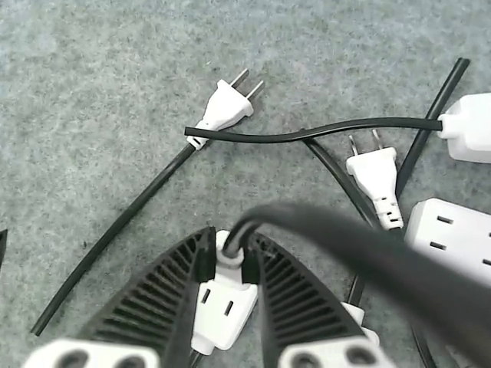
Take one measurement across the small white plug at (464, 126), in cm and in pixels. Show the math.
Physical span ≈ 3.1 cm
Edges: (464, 96), (464, 160)
Span in pixels = 160 − 96 = 64 px
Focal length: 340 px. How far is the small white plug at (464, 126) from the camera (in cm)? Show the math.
Depth = focal length × physical span ÷ span in pixels = 340 × 3.1 ÷ 64 = 16.5 cm
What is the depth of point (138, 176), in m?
0.199
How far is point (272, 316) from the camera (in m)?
0.089
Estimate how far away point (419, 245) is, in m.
0.154
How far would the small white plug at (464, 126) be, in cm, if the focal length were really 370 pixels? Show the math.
Depth = focal length × physical span ÷ span in pixels = 370 × 3.1 ÷ 64 = 17.9 cm
